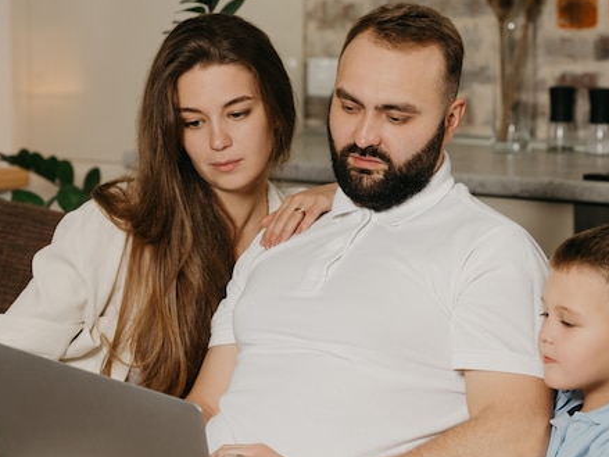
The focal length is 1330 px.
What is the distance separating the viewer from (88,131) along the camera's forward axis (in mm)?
4246

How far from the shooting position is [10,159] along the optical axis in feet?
12.2

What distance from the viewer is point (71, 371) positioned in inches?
68.4

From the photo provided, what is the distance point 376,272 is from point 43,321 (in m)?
0.67

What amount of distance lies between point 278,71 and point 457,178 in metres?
0.84

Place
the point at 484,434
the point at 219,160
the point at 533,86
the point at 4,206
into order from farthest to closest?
the point at 533,86
the point at 4,206
the point at 219,160
the point at 484,434

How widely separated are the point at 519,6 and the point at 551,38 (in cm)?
14

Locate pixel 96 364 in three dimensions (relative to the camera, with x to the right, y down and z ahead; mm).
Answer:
(-380, 248, 2434)

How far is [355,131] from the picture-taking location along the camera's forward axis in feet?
6.72

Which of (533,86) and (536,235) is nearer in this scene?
(536,235)

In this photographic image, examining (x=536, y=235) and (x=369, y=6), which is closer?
(x=536, y=235)

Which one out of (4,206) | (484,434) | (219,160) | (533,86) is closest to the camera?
(484,434)

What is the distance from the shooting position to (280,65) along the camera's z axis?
2.48m

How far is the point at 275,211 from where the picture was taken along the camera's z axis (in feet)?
7.72

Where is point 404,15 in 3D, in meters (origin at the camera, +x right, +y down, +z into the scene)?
(0.15, -0.33, 2.05)

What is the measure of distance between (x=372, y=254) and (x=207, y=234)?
18.5 inches

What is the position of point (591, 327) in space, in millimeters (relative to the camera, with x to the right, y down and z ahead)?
(379, 130, 1744)

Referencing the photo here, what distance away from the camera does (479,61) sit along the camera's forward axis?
396 cm

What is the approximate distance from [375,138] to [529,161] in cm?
150

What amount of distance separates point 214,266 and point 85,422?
0.71 m

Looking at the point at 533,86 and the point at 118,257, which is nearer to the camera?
the point at 118,257

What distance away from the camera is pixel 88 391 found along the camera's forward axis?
1.73 meters

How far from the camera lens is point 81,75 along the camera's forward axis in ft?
13.9
